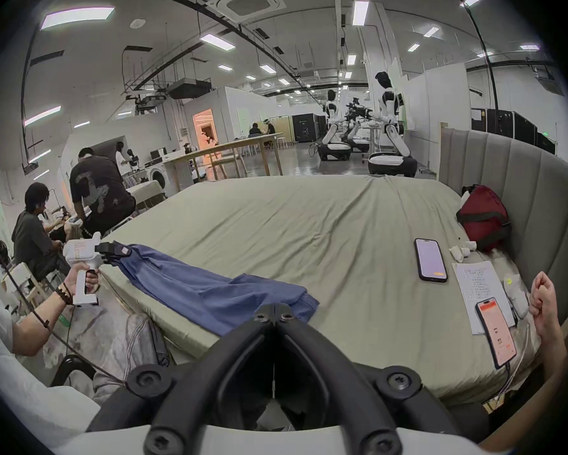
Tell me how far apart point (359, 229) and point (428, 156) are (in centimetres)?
315.6

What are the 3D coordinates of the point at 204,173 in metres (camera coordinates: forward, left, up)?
(4.196, 1.996, 1.360)

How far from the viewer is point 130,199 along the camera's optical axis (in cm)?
125.5

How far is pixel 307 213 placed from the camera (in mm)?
700

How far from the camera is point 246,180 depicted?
1313mm

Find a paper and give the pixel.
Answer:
(481, 292)

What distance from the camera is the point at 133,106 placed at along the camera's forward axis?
4.55 m

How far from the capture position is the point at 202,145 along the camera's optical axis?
23.398 ft

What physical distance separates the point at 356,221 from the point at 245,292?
43.8cm

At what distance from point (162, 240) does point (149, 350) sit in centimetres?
48.0

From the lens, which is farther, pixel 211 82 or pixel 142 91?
pixel 211 82

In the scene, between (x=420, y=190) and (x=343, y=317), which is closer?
(x=343, y=317)

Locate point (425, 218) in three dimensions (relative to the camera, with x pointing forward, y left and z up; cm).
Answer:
(54.6, -52.7, 3.2)

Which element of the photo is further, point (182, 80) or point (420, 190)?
point (182, 80)

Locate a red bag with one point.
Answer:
(481, 216)

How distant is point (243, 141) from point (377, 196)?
1.72 metres

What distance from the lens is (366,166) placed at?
10.309 ft

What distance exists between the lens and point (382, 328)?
0.27 meters

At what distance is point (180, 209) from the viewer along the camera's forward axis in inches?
38.80
